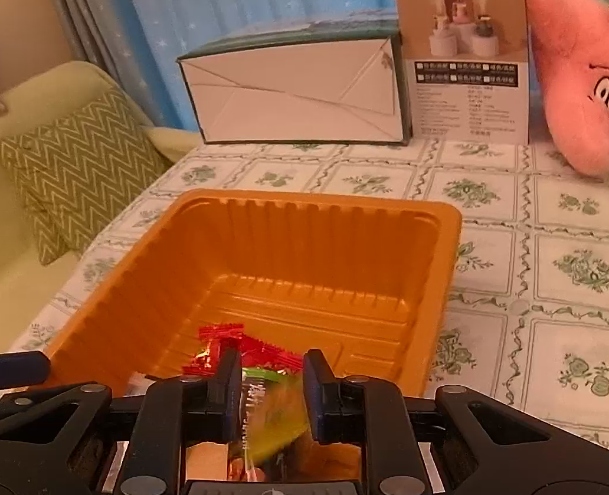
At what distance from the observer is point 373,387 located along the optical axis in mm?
95

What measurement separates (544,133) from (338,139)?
0.794 feet

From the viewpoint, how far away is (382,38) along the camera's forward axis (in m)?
0.402

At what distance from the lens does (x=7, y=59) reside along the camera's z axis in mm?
1128

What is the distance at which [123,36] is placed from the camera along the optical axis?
1152 millimetres

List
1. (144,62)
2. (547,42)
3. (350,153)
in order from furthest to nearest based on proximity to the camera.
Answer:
(144,62), (350,153), (547,42)

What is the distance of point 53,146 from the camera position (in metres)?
0.992

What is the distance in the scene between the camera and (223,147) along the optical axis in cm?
55.2

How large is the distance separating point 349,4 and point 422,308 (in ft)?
2.350

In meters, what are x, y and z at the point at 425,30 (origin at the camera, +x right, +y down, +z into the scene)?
(0.125, -0.218, 0.396)

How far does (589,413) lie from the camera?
198 mm

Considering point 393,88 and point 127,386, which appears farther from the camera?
point 393,88

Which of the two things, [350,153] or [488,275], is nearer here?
[488,275]

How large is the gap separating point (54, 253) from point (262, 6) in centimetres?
82.0

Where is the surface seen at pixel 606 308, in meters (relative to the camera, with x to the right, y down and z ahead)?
(0.205, 0.040, 0.246)

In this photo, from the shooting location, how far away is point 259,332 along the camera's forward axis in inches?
11.90

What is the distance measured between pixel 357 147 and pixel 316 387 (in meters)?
0.410

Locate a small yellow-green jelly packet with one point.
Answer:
[274, 416]
